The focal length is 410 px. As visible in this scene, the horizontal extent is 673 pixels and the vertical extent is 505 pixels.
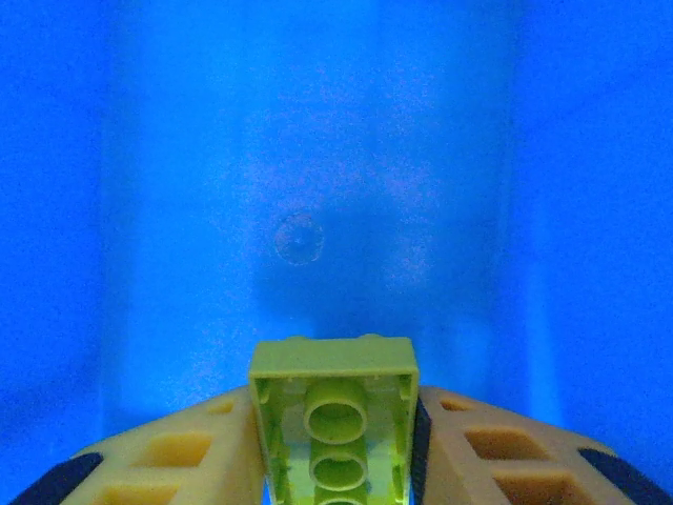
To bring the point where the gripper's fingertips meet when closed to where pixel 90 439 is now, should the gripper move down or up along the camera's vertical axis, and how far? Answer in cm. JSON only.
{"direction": "down", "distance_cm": 2.4}

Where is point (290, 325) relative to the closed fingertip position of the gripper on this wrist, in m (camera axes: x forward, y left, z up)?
(0.037, 0.014, 0.013)

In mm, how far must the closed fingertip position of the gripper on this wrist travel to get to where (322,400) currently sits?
21

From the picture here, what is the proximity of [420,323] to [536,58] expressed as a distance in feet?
0.276

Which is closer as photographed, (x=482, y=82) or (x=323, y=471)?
(x=323, y=471)

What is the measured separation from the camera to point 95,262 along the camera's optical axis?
130 mm

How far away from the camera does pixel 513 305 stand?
0.382ft

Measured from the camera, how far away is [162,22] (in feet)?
0.419

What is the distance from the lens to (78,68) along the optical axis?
118 mm

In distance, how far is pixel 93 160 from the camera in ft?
0.416

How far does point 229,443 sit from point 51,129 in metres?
0.098

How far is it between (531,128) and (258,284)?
0.092 meters

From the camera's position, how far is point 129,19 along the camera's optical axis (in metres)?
0.127

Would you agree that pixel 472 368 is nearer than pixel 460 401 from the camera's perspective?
No

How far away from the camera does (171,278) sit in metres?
0.131

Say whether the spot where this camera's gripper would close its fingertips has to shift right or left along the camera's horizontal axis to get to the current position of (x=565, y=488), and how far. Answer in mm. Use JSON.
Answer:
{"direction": "right", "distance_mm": 32}

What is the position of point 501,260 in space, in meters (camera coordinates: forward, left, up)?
(0.126, -0.052, -0.002)

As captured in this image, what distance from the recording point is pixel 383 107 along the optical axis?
127 mm

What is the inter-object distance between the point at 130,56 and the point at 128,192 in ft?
0.139

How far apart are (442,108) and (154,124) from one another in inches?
3.54

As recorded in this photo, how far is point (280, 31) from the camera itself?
4.99 inches

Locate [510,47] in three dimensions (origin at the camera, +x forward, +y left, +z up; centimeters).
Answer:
(12.5, -5.4, 6.3)

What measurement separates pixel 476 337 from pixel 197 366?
0.293 feet

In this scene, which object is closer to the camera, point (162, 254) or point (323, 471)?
point (323, 471)

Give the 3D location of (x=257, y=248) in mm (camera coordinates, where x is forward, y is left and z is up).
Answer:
(130, 23, 2)
